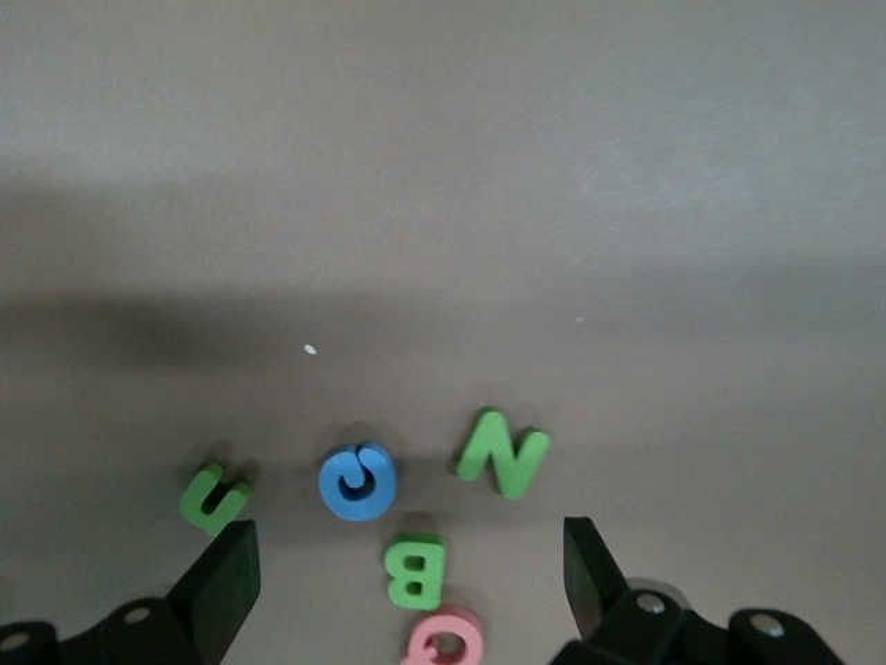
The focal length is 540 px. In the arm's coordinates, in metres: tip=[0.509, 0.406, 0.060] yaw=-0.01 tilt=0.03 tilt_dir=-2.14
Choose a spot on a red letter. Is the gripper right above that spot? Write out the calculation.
Red letter: at (446, 642)
Spot straight below the gripper: (421, 455)
Error right in the image: about 0.010 m
Error up in the image: about -0.087 m
Image right, in the arm's axes = (cos(yaw), sin(yaw)) = (cos(-0.01), sin(-0.01)) = (1.000, -0.010)
Image up, in the arm's axes = (-sin(yaw), cos(yaw)) = (0.010, 1.000)
Move = error right * image right + error up * image up = 0.010 * (1.000, -0.010) + (-0.087) * (0.010, 1.000) = (0.009, -0.087) m
New position = tip + move = (0.509, 0.406) + (0.009, -0.087) = (0.518, 0.319) m
Length of the move = sqrt(0.009^2 + (-0.087)^2) = 0.087 m
Lined up (within 0.02 m)? 0.087 >= 0.02, so no
